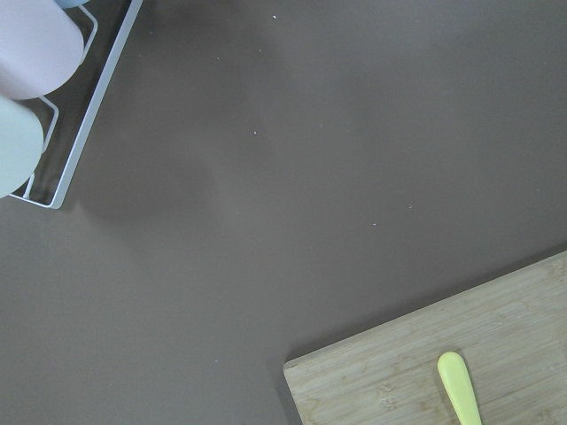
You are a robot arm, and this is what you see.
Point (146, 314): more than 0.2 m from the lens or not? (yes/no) yes
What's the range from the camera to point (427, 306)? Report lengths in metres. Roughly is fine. 0.35 m
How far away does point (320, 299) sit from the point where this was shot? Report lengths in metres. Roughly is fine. 0.35 m
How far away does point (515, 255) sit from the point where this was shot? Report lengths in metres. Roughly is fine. 0.36 m
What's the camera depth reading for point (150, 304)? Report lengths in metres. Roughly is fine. 0.36 m
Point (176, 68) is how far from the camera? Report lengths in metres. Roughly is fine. 0.37 m
